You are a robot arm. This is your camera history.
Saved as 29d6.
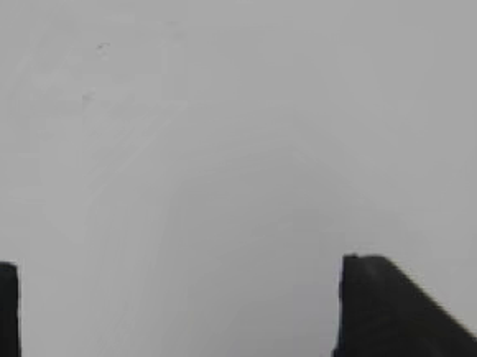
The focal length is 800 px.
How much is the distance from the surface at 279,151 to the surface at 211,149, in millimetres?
35
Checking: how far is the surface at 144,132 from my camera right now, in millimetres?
418
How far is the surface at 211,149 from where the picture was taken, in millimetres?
415
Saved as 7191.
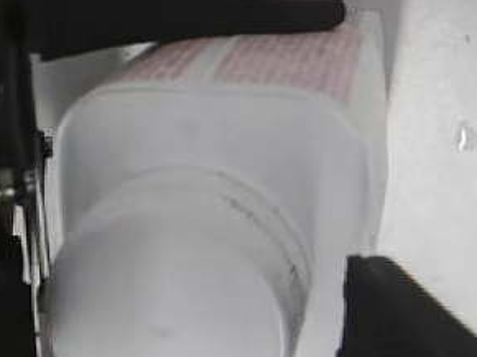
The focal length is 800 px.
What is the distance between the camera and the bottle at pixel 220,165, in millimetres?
118
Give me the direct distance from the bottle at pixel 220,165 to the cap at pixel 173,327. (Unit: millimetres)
24
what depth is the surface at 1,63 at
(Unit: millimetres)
156
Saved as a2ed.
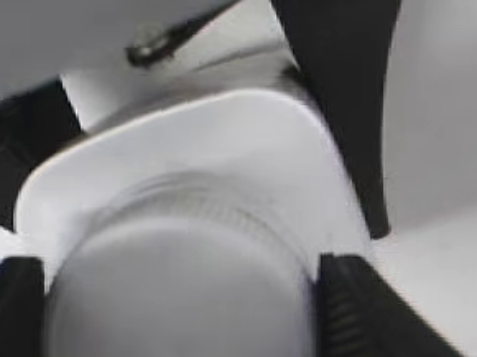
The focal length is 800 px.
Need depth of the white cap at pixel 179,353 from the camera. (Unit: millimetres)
100
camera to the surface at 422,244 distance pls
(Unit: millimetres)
228
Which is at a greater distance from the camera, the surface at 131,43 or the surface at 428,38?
surface at 428,38
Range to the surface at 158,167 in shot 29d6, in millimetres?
406
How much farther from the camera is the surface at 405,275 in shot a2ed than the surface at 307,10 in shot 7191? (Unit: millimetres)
62
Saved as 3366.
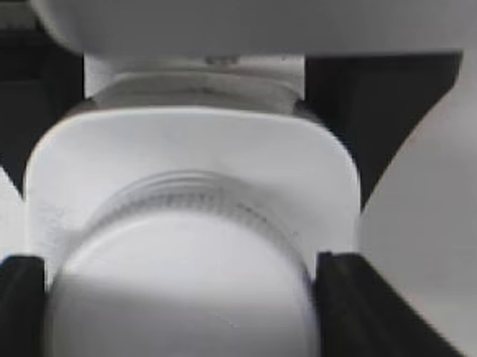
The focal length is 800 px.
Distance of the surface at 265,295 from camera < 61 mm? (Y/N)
N.
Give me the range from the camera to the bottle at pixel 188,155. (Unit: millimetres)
127
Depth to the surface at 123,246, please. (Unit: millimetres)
101
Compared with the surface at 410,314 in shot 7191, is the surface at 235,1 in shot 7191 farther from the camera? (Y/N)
Y.
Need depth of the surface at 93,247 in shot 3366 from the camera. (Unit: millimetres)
102
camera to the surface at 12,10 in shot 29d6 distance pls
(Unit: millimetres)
460
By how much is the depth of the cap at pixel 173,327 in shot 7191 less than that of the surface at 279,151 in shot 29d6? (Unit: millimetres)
307
